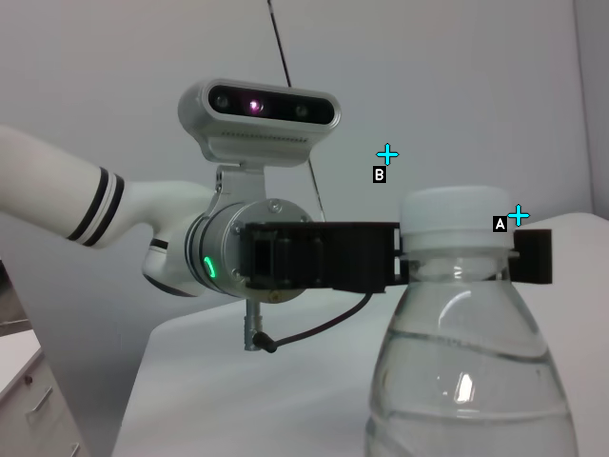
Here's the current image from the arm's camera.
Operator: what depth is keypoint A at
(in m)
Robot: 0.803 meters.
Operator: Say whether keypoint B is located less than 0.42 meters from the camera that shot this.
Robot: No.
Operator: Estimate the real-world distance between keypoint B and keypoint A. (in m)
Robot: 0.209 meters.
